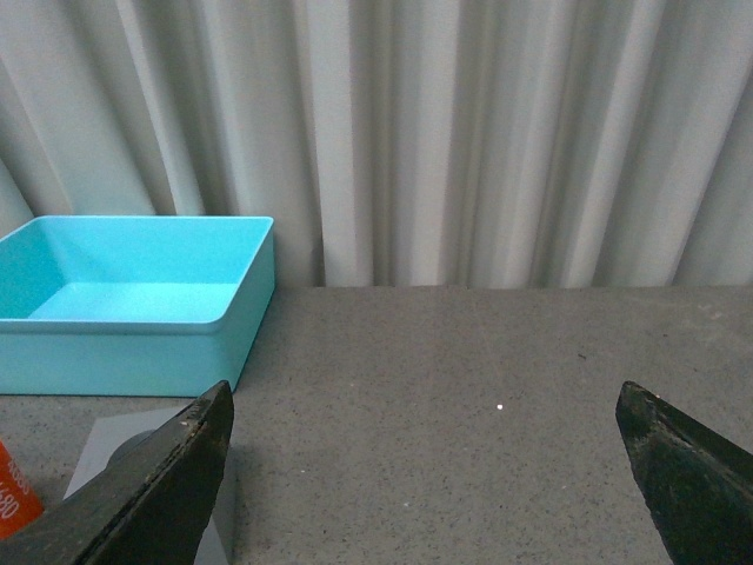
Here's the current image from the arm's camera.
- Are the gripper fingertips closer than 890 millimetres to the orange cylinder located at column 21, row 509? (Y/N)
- Y
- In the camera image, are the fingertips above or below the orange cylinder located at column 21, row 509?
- above
